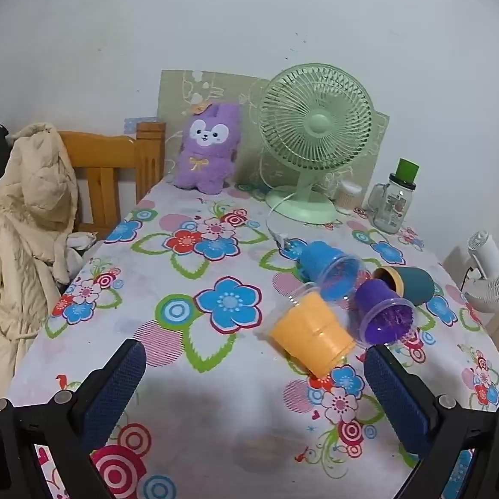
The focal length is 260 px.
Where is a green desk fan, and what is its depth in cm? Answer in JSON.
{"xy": [315, 111], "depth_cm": 38.0}
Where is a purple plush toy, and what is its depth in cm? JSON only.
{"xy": [213, 132], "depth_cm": 52.9}
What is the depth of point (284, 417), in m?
0.215
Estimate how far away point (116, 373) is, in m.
0.081
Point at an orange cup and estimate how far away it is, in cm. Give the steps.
Location: (303, 325)
Edge pixels: (289, 354), (331, 310)
Span in pixels = sqrt((331 - 289)^2 + (354 - 310)^2) = 61 px
Actual span: about 5.9 cm
Depth = focal length * actual span / span in pixels = 260 * 5.9 / 61 = 25.1 cm
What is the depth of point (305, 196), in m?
0.582
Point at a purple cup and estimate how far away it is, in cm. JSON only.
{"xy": [379, 298], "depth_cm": 28.5}
